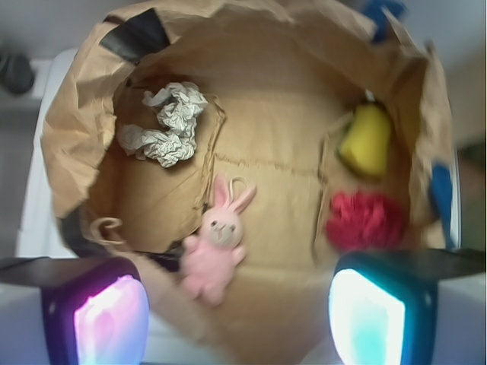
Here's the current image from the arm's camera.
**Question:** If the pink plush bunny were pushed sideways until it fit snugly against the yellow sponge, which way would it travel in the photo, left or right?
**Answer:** Right.

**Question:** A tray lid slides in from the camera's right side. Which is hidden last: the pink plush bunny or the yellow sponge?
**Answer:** The pink plush bunny.

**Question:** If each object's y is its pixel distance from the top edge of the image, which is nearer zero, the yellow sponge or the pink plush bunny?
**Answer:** The yellow sponge.

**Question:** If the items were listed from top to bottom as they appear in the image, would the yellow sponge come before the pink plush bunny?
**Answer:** Yes.

